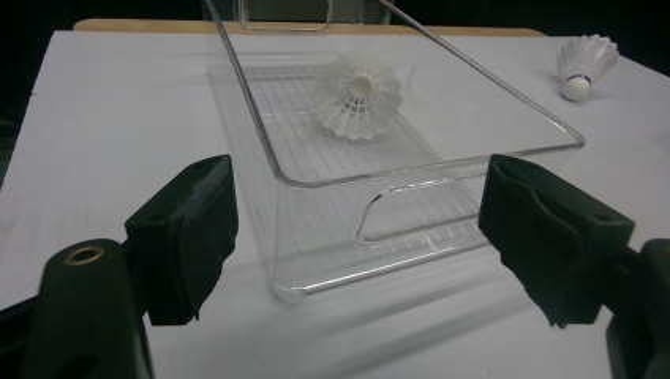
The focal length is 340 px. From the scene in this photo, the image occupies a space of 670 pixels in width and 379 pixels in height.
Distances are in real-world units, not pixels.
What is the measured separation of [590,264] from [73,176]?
249mm

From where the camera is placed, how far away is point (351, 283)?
7.05 inches

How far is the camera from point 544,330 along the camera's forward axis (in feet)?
0.576

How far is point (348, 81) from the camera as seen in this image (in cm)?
27.4

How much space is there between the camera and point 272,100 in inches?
11.76

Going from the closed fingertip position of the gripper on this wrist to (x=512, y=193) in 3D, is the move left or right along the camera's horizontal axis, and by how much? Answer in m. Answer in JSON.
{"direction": "right", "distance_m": 0.041}

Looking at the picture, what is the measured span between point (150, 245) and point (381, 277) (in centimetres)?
13.8

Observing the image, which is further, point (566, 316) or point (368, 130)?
point (368, 130)

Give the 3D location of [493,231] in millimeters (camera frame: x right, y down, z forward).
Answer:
(45, 12, 97)

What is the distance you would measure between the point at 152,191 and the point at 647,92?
2.063 feet

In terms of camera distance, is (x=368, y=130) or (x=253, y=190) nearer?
(x=253, y=190)

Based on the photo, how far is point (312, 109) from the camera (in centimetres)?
29.7

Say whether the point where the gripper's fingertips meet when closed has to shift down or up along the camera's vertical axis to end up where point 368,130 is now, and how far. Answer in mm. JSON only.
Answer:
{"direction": "up", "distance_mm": 43}

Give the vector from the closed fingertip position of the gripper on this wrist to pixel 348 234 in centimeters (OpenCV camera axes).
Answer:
(0.1, 2.4, 3.8)

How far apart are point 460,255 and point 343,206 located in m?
0.110

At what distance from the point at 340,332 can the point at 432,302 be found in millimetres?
52

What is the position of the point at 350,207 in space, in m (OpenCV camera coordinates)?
(0.006, 0.007, 0.129)

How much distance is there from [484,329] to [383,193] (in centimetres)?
9.9

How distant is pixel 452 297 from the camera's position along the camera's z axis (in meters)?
0.182

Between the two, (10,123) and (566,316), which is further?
(10,123)

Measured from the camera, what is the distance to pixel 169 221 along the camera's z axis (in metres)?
0.066

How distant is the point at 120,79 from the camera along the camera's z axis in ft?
0.950

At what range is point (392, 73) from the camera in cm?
25.6

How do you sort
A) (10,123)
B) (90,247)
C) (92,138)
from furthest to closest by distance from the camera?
(10,123) > (92,138) > (90,247)

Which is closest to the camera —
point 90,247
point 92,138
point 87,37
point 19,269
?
point 90,247

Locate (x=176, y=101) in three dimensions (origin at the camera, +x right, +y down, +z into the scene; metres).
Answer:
(-0.129, -0.072, 0.277)

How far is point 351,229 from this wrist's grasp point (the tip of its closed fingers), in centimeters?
4.2
